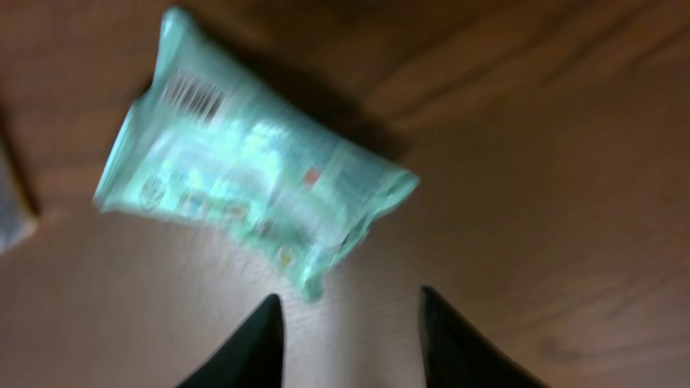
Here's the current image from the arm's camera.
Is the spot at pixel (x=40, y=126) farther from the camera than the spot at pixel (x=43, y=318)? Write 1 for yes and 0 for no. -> 0
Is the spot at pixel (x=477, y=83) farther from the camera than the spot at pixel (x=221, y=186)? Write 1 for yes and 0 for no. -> 1
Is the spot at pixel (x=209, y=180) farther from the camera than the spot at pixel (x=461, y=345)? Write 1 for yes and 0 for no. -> 1
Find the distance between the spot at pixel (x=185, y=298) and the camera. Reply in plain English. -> Its depth is about 19.9 cm.
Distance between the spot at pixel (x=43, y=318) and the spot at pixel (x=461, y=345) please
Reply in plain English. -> Roughly 22.8 cm in a straight line.
